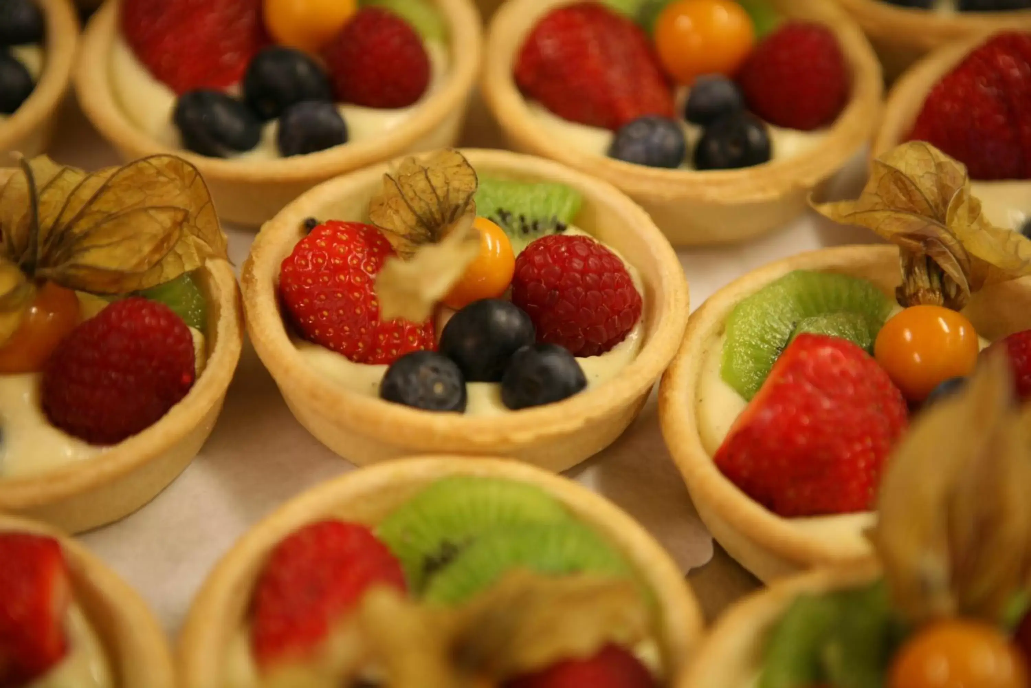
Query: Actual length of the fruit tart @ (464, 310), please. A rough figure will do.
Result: about 8 cm
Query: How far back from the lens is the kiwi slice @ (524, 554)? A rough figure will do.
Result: about 23 cm
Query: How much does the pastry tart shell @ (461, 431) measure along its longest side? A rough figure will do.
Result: about 8 cm
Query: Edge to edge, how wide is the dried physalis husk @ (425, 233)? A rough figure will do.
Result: about 2 cm
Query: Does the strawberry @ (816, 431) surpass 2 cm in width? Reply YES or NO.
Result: YES
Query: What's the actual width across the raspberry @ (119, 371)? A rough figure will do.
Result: about 2 cm
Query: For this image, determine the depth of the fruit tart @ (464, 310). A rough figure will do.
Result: about 27 cm
